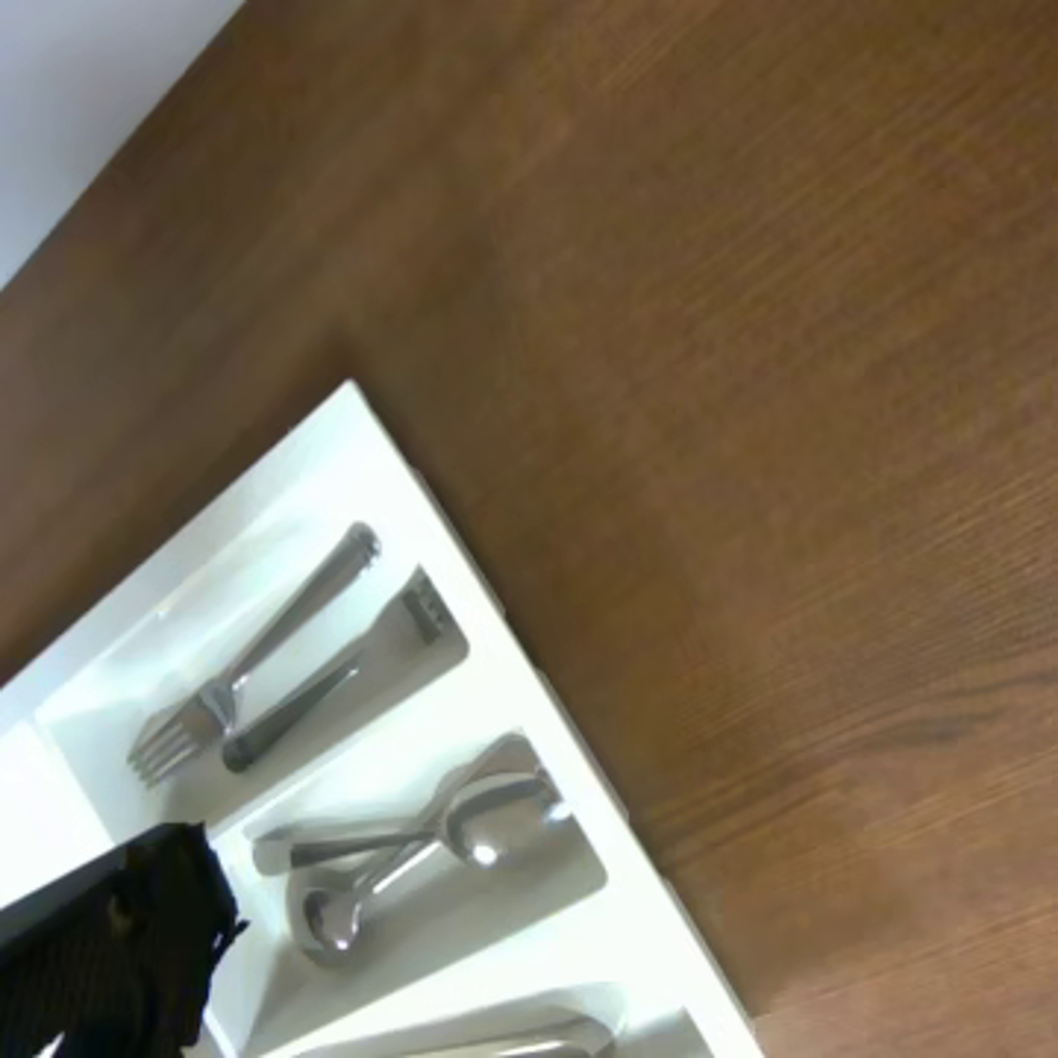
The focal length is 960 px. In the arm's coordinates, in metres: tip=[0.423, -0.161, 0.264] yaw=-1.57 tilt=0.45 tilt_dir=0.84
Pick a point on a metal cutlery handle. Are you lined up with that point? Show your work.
Metal cutlery handle: pixel (354, 553)
Where the gripper would land: (927, 530)
Gap right in the picture ~ -0.248 m
Gap up in the picture ~ -0.023 m
Picture right, in the arm's axes = (cos(yaw), sin(yaw)) = (cos(-1.57), sin(-1.57)) = (0.001, -1.000)
Picture up, in the arm's axes = (-sin(yaw), cos(yaw)) = (1.000, 0.001)
Move = gap right * picture right + gap up * picture up = -0.248 * (0.001, -1.000) + (-0.023) * (1.000, 0.001) = (-0.023, 0.248) m
Goal = tip + move = (0.423, -0.161) + (-0.023, 0.248) = (0.400, 0.087) m
Length of the move = sqrt((-0.023)**2 + 0.248**2) = 0.249 m
Lined up (within 0.02 m)? 0.249 >= 0.02, so no
